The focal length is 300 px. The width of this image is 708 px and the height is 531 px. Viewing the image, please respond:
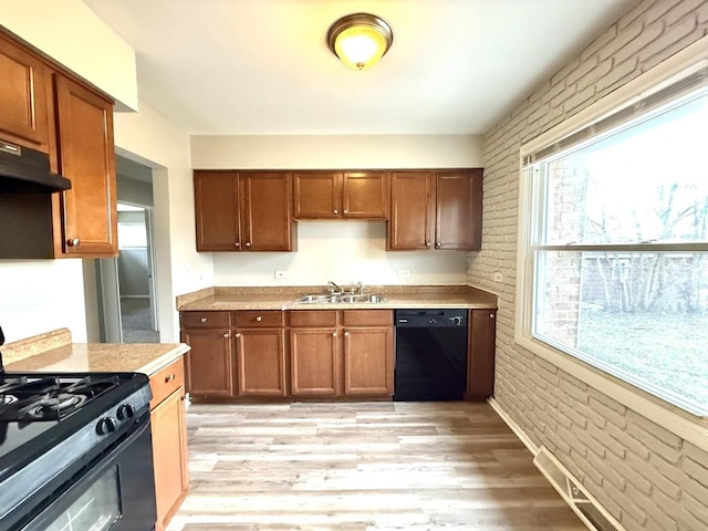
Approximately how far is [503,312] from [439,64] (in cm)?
198

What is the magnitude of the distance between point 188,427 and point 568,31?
370 centimetres

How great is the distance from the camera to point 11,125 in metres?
1.15

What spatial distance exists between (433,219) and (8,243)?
116 inches

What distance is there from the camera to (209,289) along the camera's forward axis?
10.6 ft

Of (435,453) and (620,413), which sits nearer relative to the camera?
(620,413)

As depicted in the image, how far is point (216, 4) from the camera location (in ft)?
4.55

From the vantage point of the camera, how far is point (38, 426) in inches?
36.3

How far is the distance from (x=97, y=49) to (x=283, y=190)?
65.4 inches

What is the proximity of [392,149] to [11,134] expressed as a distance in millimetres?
2612

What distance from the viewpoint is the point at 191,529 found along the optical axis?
1.58 metres

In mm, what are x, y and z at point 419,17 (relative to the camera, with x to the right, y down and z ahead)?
(324, -1223, 1470)

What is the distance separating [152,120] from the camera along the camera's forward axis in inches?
94.3

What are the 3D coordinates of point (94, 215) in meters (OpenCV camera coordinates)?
(-1.33, -0.26, 1.53)

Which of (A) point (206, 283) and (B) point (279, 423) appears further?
(A) point (206, 283)

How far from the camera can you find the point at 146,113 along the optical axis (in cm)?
233

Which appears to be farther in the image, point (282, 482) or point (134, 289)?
point (134, 289)

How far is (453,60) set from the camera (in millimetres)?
1807

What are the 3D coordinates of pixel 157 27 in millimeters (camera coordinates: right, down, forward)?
(-1003, -1218, 1524)

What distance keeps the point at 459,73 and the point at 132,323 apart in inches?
257

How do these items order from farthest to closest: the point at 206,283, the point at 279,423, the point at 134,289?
the point at 134,289 → the point at 206,283 → the point at 279,423

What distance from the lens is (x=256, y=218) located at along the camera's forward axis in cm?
303

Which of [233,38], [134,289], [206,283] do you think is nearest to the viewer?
[233,38]
